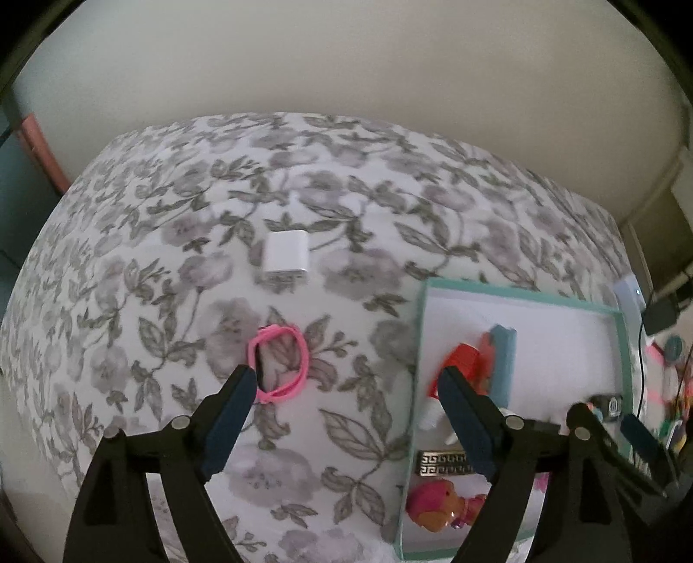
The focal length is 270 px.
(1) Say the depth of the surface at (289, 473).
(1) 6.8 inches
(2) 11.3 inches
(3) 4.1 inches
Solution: (1)
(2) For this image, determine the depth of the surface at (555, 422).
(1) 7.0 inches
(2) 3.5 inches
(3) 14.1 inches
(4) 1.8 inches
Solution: (1)
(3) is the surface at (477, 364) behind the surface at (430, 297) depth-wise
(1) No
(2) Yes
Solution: (1)
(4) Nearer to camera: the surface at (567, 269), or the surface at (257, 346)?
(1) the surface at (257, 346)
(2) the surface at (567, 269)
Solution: (1)
